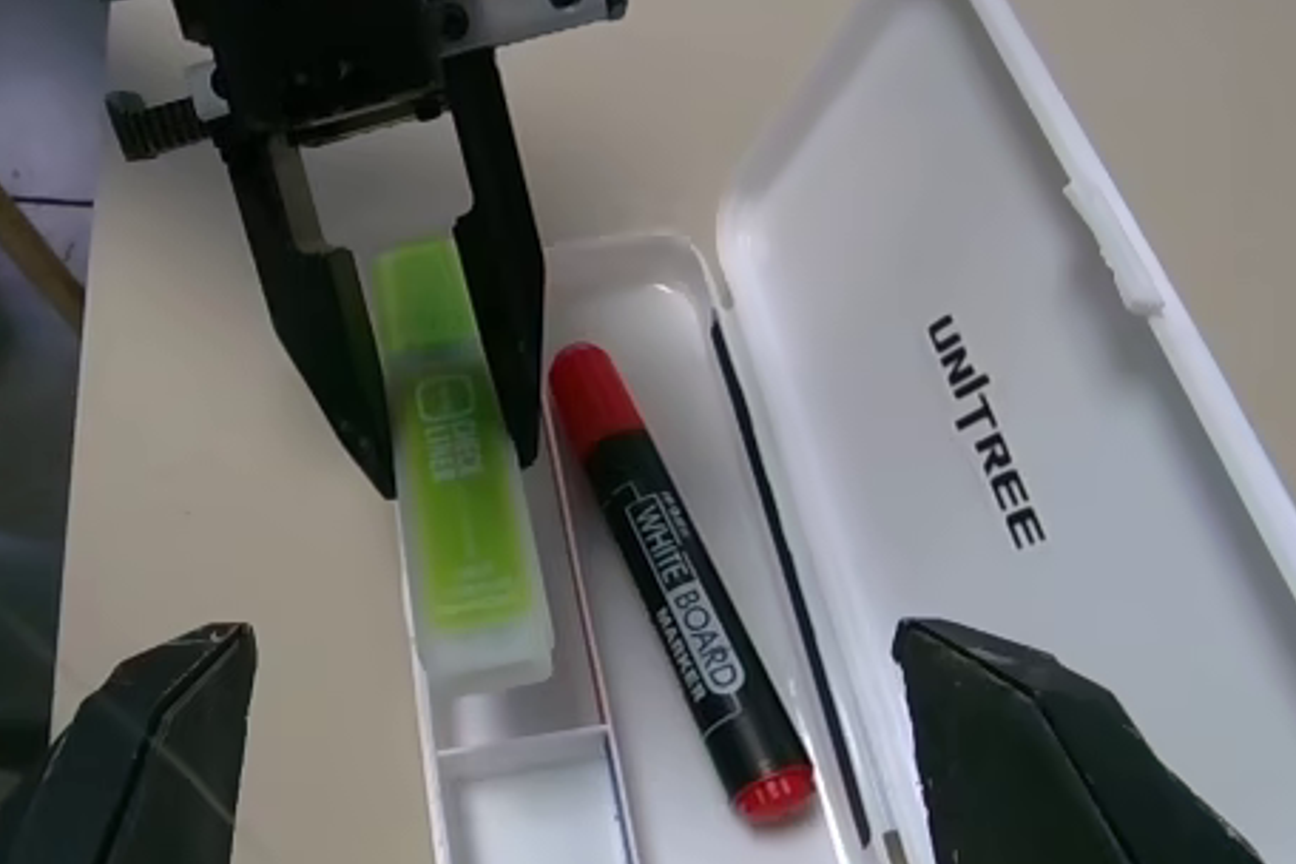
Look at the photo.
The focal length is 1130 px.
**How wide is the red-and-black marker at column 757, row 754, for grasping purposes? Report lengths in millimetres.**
approx. 17 millimetres

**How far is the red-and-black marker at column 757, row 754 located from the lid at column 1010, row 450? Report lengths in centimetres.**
approx. 7.5 centimetres

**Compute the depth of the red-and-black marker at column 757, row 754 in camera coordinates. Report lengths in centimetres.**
approx. 22.4 centimetres

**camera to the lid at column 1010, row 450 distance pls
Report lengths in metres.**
approx. 0.206 metres

